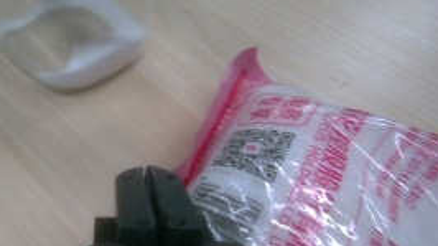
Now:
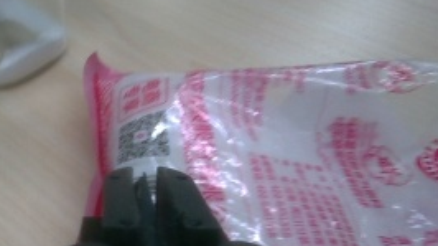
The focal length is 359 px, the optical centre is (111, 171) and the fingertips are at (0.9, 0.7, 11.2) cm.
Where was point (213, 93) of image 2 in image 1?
[367, 143]
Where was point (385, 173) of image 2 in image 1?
out of view
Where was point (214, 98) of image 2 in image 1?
[365, 150]
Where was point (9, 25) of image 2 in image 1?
[80, 14]
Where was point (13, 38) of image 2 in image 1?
[85, 32]
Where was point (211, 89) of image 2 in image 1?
[367, 138]
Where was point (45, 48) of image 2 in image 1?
[124, 50]
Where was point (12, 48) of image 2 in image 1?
[82, 44]
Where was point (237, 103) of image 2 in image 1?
[392, 170]
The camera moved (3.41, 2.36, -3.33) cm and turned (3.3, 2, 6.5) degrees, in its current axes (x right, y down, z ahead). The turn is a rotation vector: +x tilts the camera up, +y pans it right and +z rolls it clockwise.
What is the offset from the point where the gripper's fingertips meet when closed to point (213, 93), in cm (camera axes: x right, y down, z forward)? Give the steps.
Same point in image 1: (367, 143)
Lens distortion: small
With the camera's turn undone = (367, 143) rotated by (-3.3, -2, -6.5) degrees = (344, 137)
Parallax in x = 344 − 213 = 131 px
Pixels from centre = 344 − 111 = 233 px
Depth = (focal length × move right − pixels from centre × move ahead) / parallax = (359 × 3.41 − 233 × (-3.33)) / 131 = (1224.19 − (-775.89)) / 131 = 2000.08 / 131 = 15.3 cm
Right of the camera = (x − centre x) × depth / focal length = (213 − 111) × 15.3 / 359 = 4.3 cm
Down from the camera = (y − centre y) × depth / focal length = (93 − 171) × 15.3 / 359 = -3.3 cm
From the fingertips = (right, down, depth) − fingertips = (4.3, -3.3, 15.3) − (0.9, 0.7, 11.2) = (3.4, -4.0, 4.1) cm
Would the fingertips close on that exact spot? no
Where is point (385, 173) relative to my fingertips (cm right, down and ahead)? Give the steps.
Same point in image 1: out of view, so can't triangulate
Estimated depth ≈ 14.5 cm
Right of the camera = (x − centre x) × depth / focal length = (385 − 111) × 14.5 / 359 = 11.1 cm
Down from the camera = (y − centre y) × depth / focal length = (173 − 171) × 14.5 / 359 = 0.1 cm
From the fingertips = (right, down, depth) − fingertips = (11.1, 0.1, 14.5) − (0.9, 0.7, 11.2) = (10.2, -0.6, 3.3) cm
Would the fingertips close on that exact spot? no
